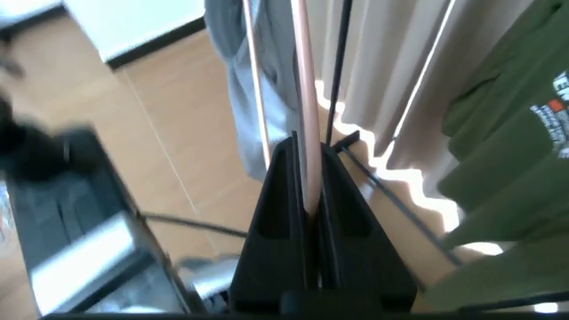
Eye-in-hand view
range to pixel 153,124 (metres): 1.44
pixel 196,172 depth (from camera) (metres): 1.28
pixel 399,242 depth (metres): 1.05
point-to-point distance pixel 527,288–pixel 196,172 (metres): 1.15
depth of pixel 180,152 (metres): 1.34
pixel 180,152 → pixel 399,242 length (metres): 1.01
